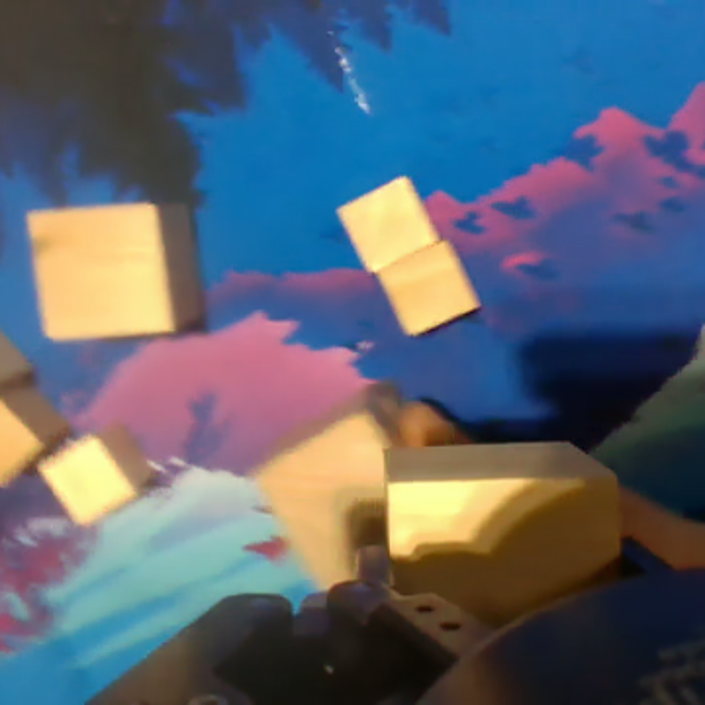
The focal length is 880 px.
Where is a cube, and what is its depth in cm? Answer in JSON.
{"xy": [114, 251], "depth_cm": 34.2}
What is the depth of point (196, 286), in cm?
38.3
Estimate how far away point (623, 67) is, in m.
0.360
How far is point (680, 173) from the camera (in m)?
0.365
